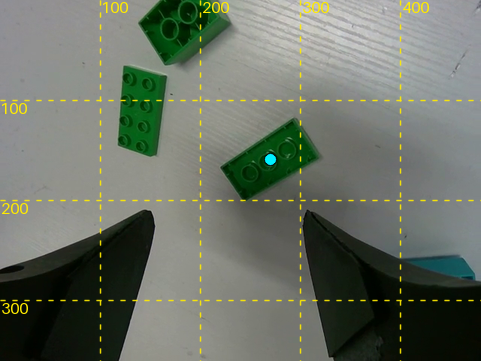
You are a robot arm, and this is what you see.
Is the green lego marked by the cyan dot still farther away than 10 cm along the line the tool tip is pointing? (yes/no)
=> no
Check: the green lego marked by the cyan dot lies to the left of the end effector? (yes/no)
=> no
